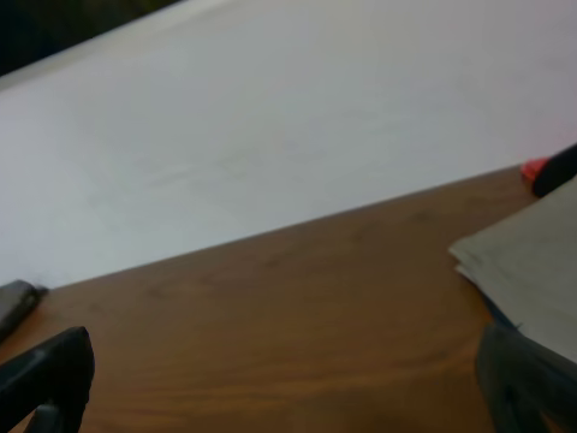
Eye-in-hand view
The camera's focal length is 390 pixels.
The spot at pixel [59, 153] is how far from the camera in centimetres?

62.2 cm

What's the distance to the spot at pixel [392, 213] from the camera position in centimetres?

58.8 cm

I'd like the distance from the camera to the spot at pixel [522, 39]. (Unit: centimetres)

52.0 cm

